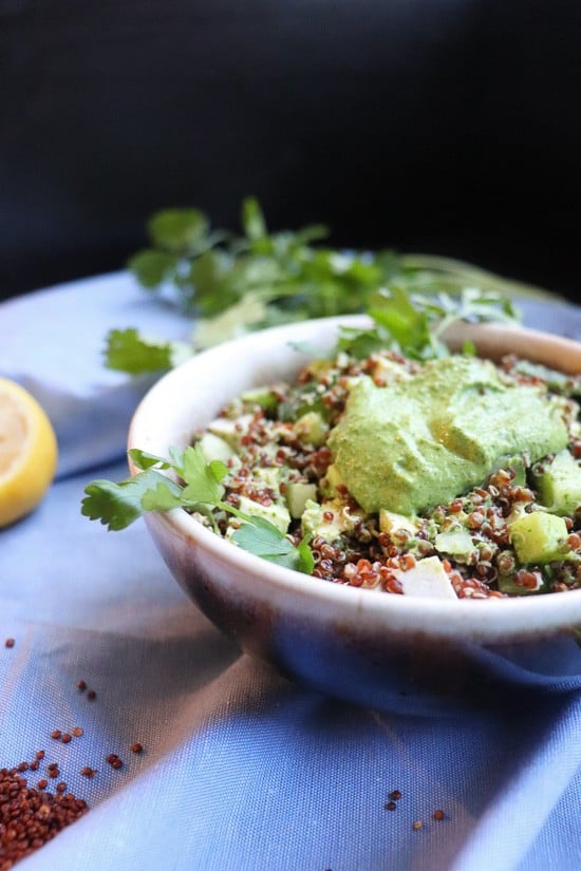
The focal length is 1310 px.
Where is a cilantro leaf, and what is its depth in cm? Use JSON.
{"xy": [129, 498], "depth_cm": 37.7}
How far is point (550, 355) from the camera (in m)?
0.474
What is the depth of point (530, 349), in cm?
47.8
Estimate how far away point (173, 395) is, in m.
0.439
